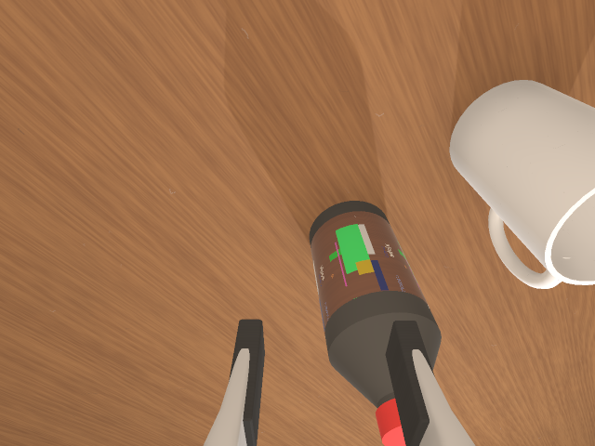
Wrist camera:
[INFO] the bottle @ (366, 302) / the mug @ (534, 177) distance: 11.0 cm
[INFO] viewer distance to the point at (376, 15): 20.9 cm
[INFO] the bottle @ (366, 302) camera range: 20.6 cm
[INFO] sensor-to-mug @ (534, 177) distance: 18.3 cm
